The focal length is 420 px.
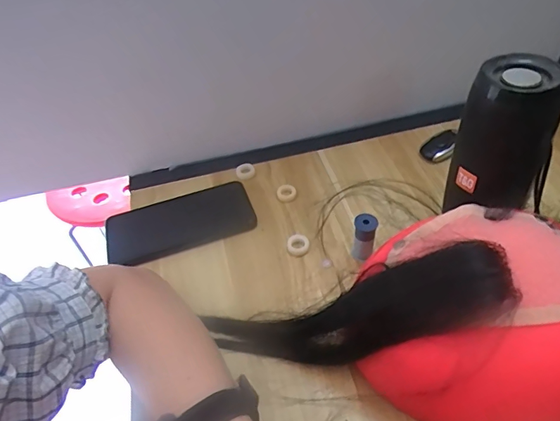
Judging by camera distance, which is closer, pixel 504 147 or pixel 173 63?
pixel 173 63

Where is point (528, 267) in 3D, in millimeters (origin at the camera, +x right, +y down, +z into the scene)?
(156, 36, 263)

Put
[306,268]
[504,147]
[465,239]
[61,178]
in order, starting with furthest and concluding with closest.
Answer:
1. [61,178]
2. [306,268]
3. [504,147]
4. [465,239]

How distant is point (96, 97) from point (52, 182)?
8.71 inches

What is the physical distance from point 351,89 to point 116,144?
272 millimetres

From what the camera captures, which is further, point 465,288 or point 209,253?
point 209,253

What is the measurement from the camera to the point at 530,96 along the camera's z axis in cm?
30.2

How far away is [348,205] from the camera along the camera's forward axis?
1.576 ft

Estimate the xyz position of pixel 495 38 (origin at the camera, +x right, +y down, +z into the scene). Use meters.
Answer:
(0.270, -0.215, 0.524)

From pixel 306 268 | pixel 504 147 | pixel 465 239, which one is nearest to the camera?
pixel 465 239

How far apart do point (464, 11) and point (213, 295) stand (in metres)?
0.42

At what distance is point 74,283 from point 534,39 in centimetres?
59.9

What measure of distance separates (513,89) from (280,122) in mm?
257

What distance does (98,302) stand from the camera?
12.21 inches

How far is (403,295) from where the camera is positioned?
10.90 inches

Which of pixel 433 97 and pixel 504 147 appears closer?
pixel 504 147

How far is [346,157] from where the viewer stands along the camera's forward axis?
52.8 centimetres

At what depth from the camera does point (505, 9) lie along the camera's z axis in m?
0.50

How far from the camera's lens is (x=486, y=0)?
48.1cm

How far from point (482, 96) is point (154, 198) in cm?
38.5

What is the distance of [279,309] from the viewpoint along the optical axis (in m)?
0.39

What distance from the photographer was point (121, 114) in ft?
1.25

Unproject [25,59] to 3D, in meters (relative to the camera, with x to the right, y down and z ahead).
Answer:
(-0.177, -0.105, 0.291)
